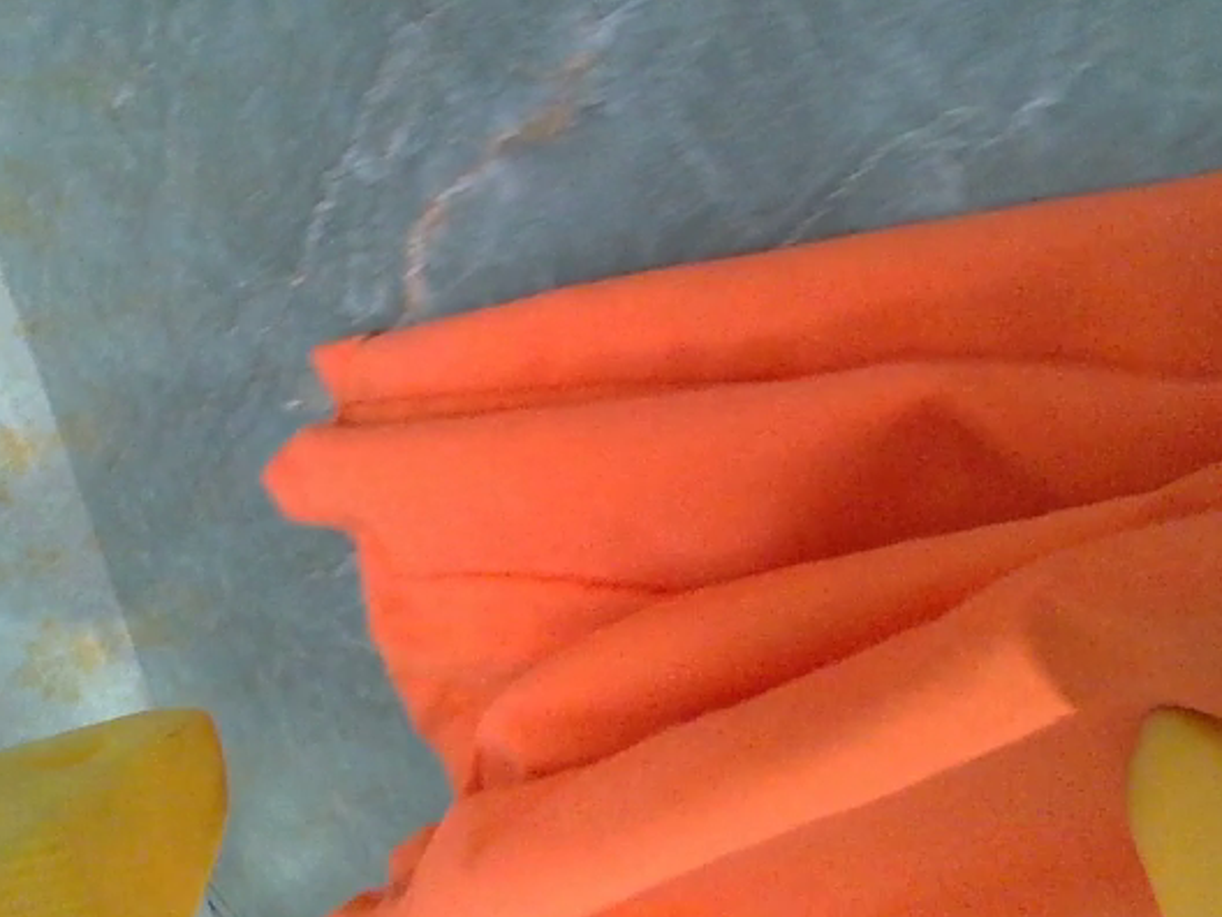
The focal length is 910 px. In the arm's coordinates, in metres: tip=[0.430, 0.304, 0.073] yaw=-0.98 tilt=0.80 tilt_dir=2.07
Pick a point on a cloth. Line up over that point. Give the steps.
Cloth: pixel (792, 570)
Where the gripper would land: (838, 639)
Gap right in the picture ≈ -0.014 m
Gap up in the picture ≈ -0.001 m
Picture right, in the arm's axes = (cos(yaw), sin(yaw)) = (cos(-0.98), sin(-0.98)) = (0.557, -0.830)
Picture up, in the arm's axes = (-sin(yaw), cos(yaw)) = (0.830, 0.557)
Move = gap right × picture right + gap up × picture up = -0.014 × (0.557, -0.830) + (-0.001) × (0.830, 0.557) = (-0.009, 0.011) m
Goal = tip + move = (0.430, 0.304) + (-0.009, 0.011) = (0.421, 0.315) m
Distance to move = √((-0.009)² + 0.011²) = 0.014 m
Lined up already (within 0.02 m)? 0.014 < 0.02, so yes
